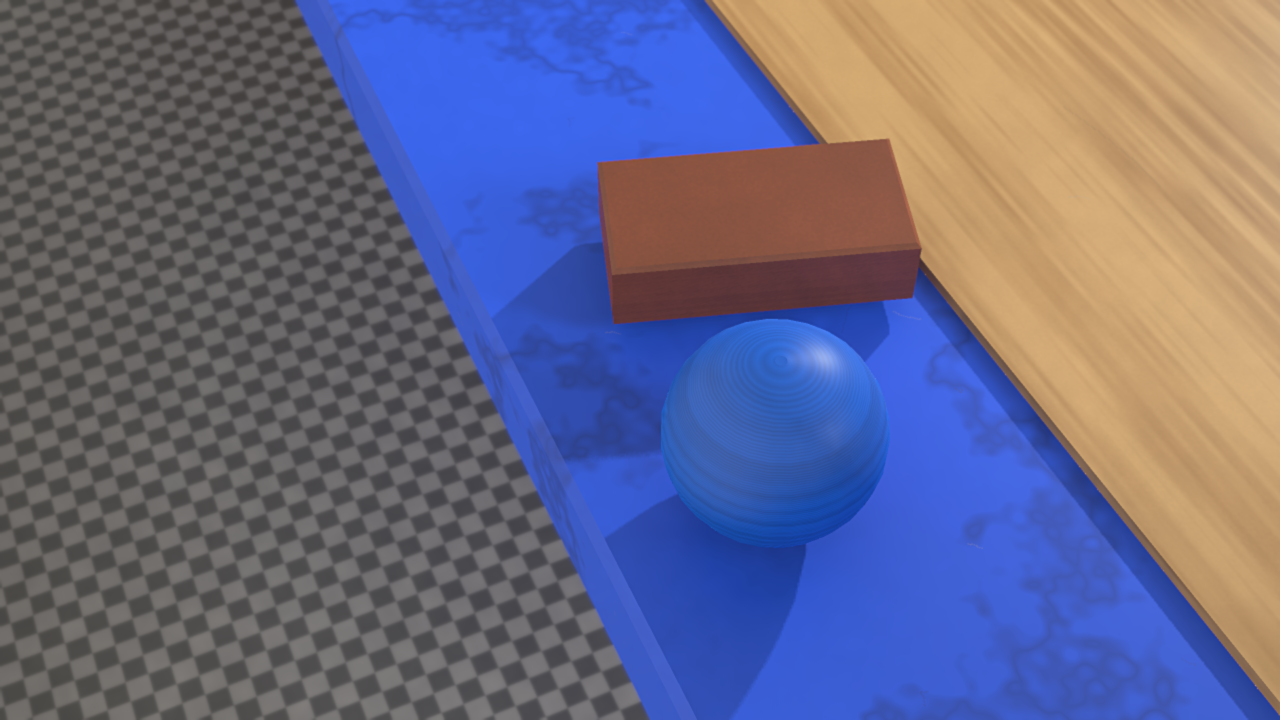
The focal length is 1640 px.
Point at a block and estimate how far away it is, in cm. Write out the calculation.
Position in the image: (756, 231)
Edge pixels: (603, 243), (911, 216)
Size in the image = sqrt((911 - 603)**2 + (243 - 216)**2) = 309 px
True size ~ 6.0 cm
Depth = focal length * true size / size in the image = 1640 * 6.0 / 309 = 31.8 cm
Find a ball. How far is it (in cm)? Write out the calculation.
Position in the image: (775, 433)
Edge pixels: (661, 433), (889, 433)
Size in the image = 889 - 661 = 228 px
True size ~ 3.8 cm
Depth = focal length * true size / size in the image = 1640 * 3.8 / 228 = 27.3 cm
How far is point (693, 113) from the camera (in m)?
0.37
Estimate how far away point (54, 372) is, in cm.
126.5
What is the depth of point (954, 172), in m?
0.35
